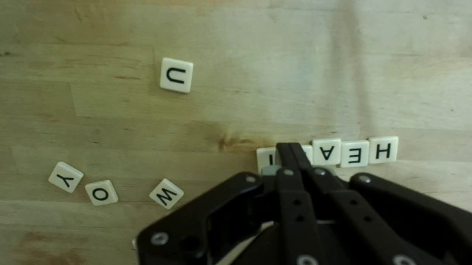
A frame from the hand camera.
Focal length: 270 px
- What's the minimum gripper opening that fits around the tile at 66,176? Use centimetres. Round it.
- 2 centimeters
